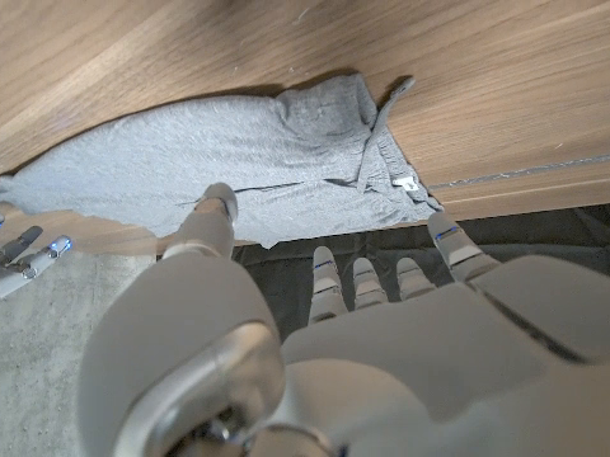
Give me the range from the camera to the point at x=338, y=28. Tell me briefly. 15.4 centimetres or so.
Which object, the point at x=571, y=159 or the point at x=524, y=244, has more distance to the camera? Tell me briefly. The point at x=524, y=244 is further.
Figure out whether the point at x=320, y=88 or the point at x=60, y=373 is nearer the camera. Tell me briefly. The point at x=320, y=88 is nearer the lens.
how far away is the point at x=320, y=88 from the point at x=273, y=17
Tell me briefly. Somewhere around 4.8 centimetres.
Please report the distance between the lens and the point at x=273, y=17. Tell me briefly. 14.5 centimetres or so.
